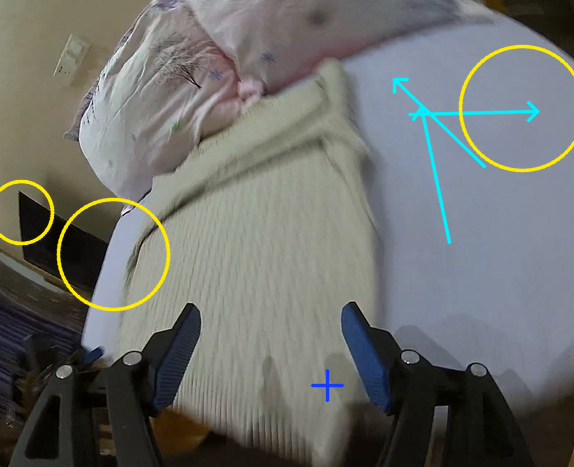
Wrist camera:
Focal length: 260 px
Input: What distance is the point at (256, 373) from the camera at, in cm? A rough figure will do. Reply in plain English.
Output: Looks like 20 centimetres.
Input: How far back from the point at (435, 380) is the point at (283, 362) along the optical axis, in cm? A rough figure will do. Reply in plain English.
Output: The point at (283, 362) sits 13 centimetres further back.
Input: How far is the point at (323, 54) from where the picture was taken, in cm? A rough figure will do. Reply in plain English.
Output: Maybe 35 centimetres.
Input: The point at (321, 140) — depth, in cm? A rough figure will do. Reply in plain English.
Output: Close to 29 centimetres.
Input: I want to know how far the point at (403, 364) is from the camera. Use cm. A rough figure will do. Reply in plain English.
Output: It's about 7 centimetres away.
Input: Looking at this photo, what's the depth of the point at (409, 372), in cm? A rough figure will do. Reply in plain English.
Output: Roughly 7 centimetres from the viewpoint.
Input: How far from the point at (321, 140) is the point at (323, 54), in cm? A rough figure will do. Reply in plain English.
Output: About 20 centimetres.
